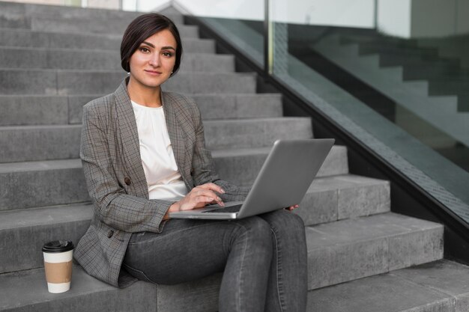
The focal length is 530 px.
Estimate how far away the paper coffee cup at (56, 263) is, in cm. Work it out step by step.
Opposite edges: (57, 240), (57, 293)
Real size ≈ 16.7 cm
Size in the image = 293 − 240 = 53 px
Depth = focal length × real size ÷ size in the image = 530 × 16.7 ÷ 53 = 167.0 cm
